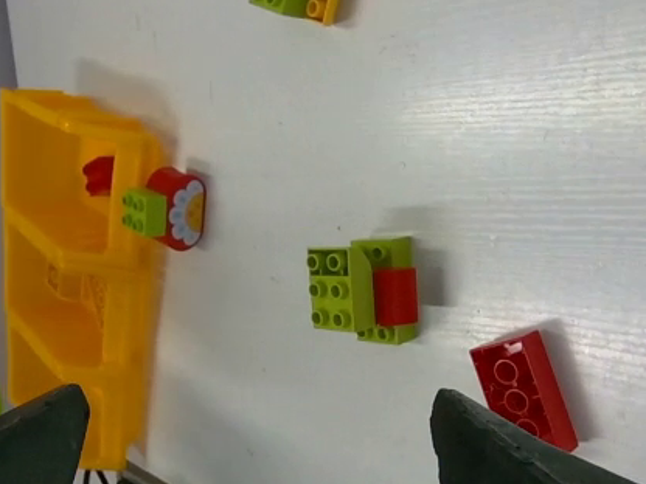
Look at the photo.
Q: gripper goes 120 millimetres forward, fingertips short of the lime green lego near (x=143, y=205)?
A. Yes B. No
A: A
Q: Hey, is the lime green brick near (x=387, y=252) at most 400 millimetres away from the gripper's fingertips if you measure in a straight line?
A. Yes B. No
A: A
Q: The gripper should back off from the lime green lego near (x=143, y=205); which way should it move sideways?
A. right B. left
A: A
